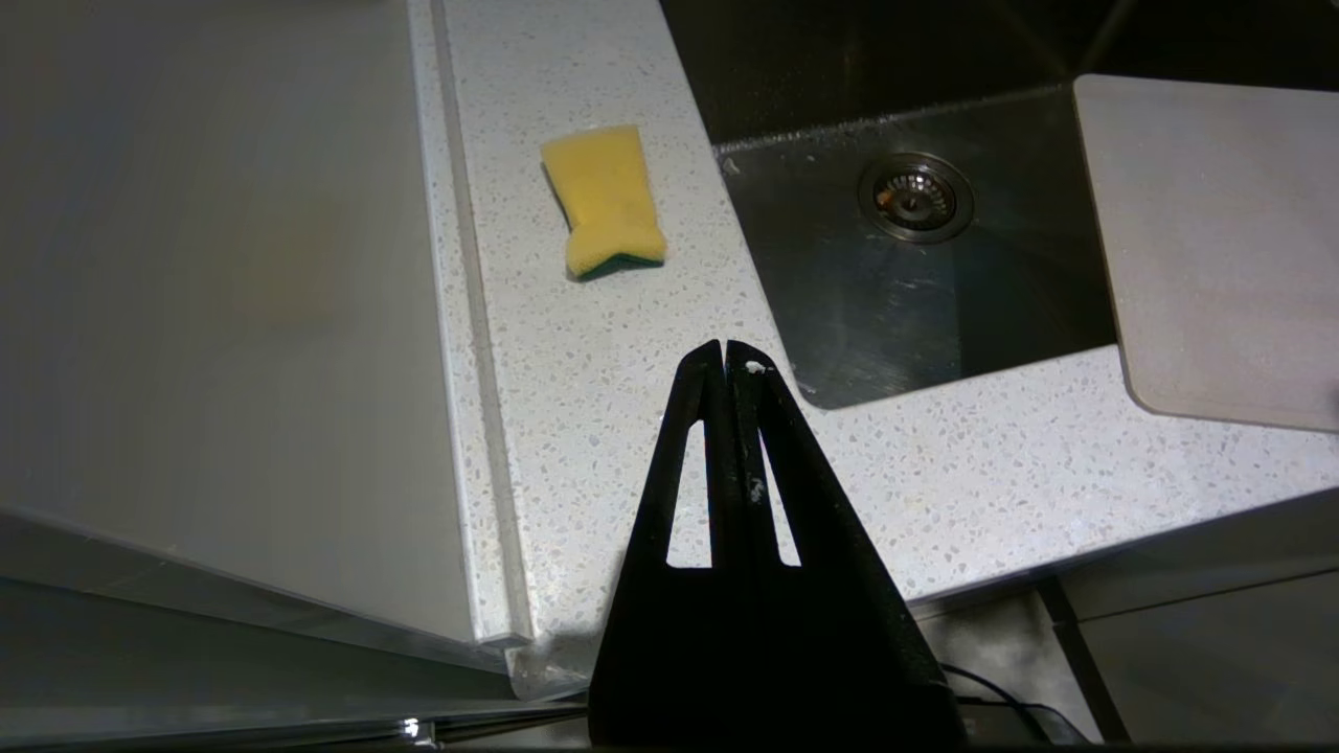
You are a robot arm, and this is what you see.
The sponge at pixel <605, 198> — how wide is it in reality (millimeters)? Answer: about 51 mm
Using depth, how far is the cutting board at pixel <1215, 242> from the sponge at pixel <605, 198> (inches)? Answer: about 14.3 in
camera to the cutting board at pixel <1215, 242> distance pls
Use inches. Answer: about 15.7 in
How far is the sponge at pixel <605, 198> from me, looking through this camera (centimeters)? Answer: about 38.7 cm
